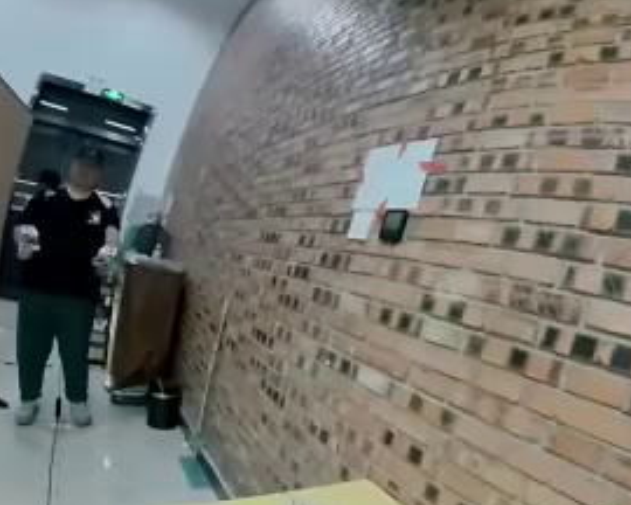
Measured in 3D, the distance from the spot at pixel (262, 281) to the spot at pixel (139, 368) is 5.2ft.
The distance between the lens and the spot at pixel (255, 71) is 10.4ft.
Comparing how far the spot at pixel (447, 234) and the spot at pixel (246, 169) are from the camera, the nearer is the spot at pixel (447, 234).
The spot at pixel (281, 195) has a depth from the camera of 5.8ft.
